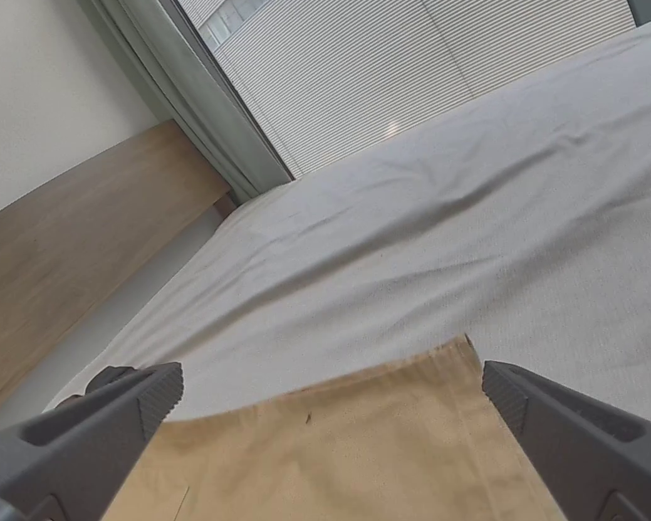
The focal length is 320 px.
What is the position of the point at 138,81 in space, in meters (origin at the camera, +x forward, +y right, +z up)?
(1.104, -0.790, 0.714)

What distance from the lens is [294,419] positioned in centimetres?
26.9

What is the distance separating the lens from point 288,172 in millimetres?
1275

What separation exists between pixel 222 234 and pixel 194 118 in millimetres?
475

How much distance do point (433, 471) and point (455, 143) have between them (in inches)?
22.14

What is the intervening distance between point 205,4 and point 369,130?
0.813m

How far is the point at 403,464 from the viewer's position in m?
0.194

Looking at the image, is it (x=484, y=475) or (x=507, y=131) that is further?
(x=507, y=131)

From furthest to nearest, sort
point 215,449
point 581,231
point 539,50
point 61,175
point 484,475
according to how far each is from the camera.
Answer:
point 61,175 → point 539,50 → point 215,449 → point 581,231 → point 484,475

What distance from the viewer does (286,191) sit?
3.592 feet

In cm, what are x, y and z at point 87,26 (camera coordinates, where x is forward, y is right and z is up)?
(96.9, -104.8, 95.5)

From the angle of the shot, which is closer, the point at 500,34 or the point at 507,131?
the point at 507,131

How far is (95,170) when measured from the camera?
92.1 centimetres

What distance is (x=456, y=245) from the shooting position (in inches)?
13.44

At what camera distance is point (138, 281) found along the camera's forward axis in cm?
100.6

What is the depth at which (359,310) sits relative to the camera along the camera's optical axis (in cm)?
35.6

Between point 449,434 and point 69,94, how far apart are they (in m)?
1.443

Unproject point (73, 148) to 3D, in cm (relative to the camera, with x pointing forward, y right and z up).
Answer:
(91.6, -88.8, 35.4)

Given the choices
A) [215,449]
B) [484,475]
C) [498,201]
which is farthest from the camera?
[498,201]

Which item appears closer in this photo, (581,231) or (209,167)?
(581,231)

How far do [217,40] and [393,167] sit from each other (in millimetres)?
932

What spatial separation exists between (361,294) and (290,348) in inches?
4.03

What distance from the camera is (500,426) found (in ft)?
0.572
